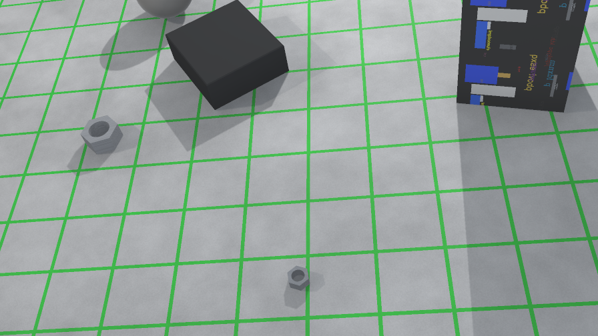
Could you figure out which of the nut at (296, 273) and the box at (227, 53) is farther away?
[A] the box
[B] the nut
A
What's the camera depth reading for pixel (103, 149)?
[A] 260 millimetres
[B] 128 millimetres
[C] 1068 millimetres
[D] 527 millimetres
D
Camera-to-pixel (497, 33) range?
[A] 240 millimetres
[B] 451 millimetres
B
